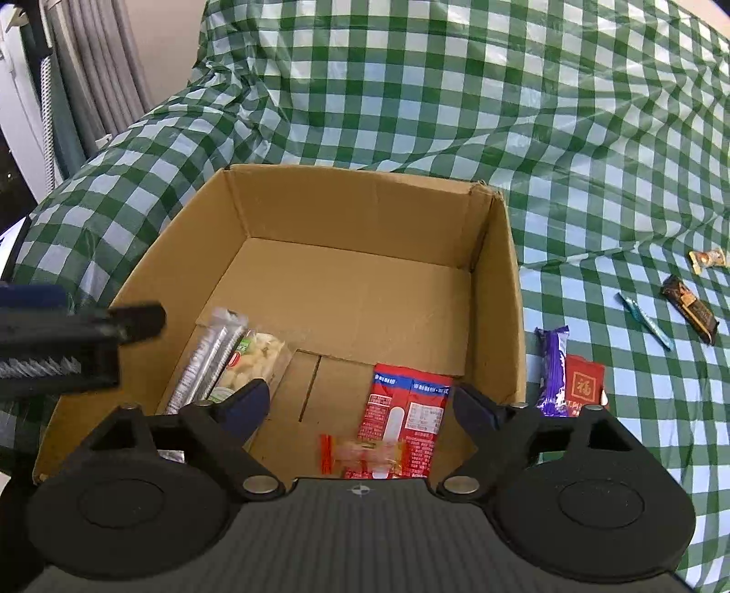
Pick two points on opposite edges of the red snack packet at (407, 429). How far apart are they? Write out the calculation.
Real size ≈ 5.7 cm
Endpoints: (362, 418), (436, 437)
Size in the image = √((436 − 362)² + (437 − 418)²) = 76 px
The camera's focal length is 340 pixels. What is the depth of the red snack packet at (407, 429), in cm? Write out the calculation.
Depth = focal length × real size ÷ size in the image = 340 × 5.7 ÷ 76 = 25.5 cm
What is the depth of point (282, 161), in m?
0.511
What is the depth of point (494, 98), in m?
0.415
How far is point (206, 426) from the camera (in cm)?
7.8
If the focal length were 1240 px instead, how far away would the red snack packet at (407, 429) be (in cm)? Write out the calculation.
Depth = focal length × real size ÷ size in the image = 1240 × 5.7 ÷ 76 = 93.0 cm
